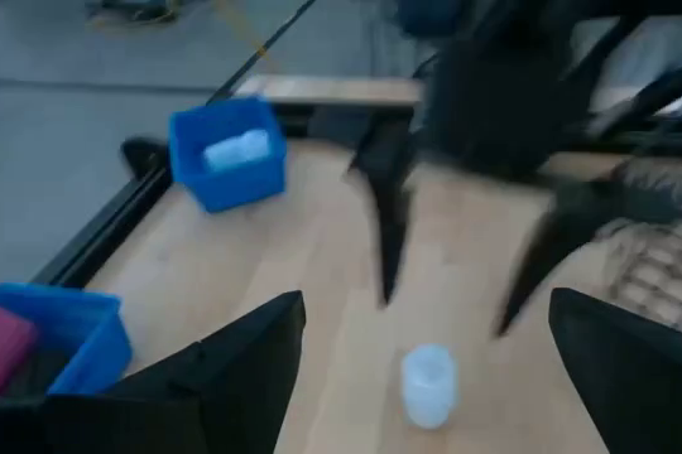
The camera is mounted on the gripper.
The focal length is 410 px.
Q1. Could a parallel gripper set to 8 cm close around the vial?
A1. yes

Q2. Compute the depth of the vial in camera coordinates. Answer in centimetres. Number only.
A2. 23.6

